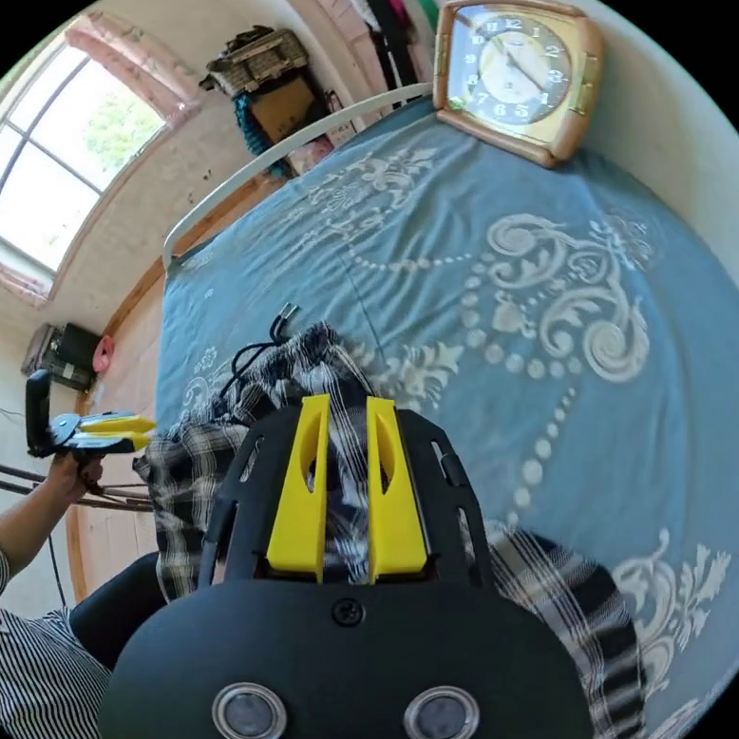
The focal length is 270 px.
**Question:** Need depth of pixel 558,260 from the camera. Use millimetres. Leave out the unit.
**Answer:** 215

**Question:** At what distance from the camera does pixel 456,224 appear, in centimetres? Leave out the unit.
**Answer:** 27.4

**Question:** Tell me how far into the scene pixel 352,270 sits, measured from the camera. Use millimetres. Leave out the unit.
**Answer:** 298

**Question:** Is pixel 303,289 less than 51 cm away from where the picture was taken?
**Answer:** yes

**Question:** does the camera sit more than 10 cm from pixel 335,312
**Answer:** yes

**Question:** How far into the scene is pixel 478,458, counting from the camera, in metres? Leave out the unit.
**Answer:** 0.176

